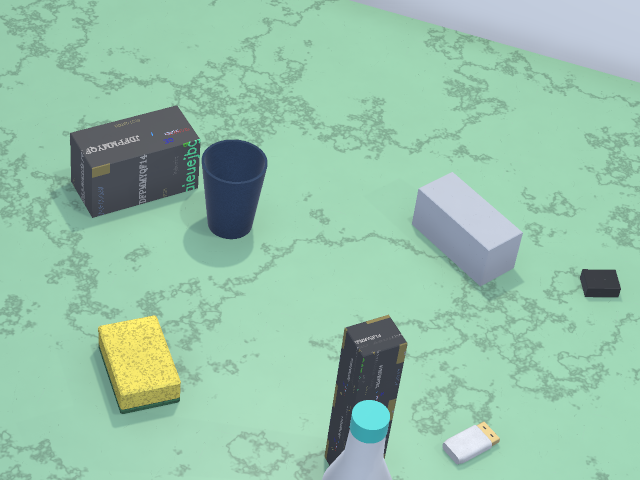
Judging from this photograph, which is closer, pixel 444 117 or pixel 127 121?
pixel 127 121

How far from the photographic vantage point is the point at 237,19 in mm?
1958

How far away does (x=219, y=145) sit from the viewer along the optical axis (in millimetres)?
1657

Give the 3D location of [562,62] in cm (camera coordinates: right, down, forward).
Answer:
(30.0, -22.0, 195.8)

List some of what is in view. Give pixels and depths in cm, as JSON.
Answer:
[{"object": "block", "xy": [600, 283], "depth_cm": 166.9}, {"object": "sponge", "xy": [139, 364], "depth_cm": 151.0}]

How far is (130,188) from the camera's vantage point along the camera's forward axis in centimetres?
168.4

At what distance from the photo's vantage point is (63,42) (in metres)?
1.894

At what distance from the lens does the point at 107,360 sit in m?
1.521

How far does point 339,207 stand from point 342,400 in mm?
371

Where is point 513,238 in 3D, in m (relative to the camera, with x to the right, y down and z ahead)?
(0.202, -0.002, 1.649)

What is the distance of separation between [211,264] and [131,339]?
15.9cm

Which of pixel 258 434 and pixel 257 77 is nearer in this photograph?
pixel 258 434

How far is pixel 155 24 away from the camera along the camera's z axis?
1.935 m

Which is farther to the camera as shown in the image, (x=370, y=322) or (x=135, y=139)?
(x=135, y=139)

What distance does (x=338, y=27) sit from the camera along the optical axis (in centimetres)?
196.6

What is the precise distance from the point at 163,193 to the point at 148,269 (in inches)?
4.28

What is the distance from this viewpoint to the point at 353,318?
1.620 m

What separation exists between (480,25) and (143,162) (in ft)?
1.714
